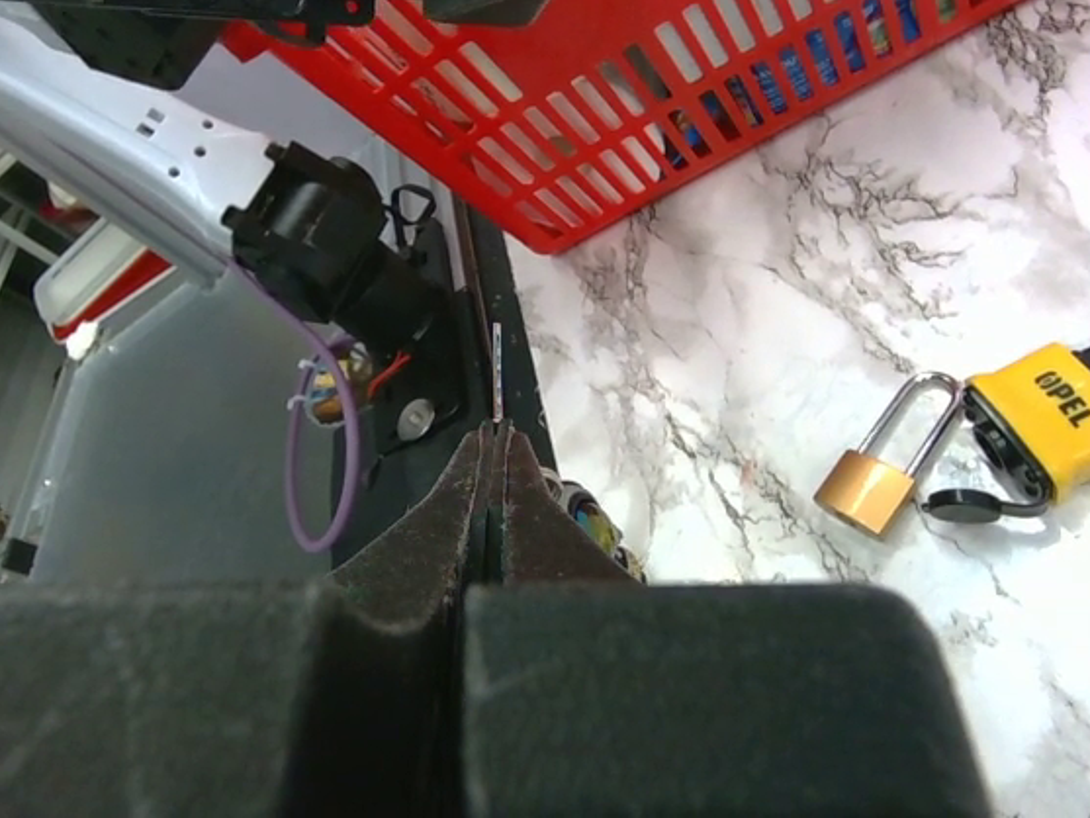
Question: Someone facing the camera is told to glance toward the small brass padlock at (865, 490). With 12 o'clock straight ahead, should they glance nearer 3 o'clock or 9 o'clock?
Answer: 9 o'clock

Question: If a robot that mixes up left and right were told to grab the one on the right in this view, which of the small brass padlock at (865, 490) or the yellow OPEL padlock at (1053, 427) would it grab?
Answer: the small brass padlock

